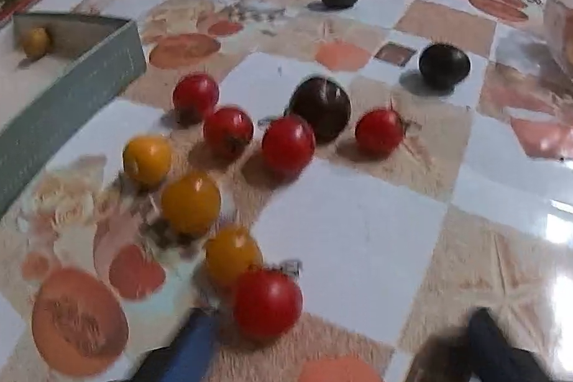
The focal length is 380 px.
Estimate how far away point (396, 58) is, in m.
0.20
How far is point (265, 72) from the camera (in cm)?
19.4
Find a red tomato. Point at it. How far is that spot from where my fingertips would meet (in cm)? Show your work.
Where the fingertips would meet: pixel (342, 320), depth ≈ 12.9 cm
Red tomato: pixel (266, 303), depth ≈ 10.6 cm
Ahead = object depth - fingertip depth = 10.6 - 12.9 = -2.3 cm
Right of the fingertips ≈ -2.2 cm
Down from the fingertips ≈ -1.1 cm
Straight-line distance = √(ahead² + right² + down²) = √((-2.3)² + (-2.2)² + (-1.1)²) = 3.4 cm
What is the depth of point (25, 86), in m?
0.20
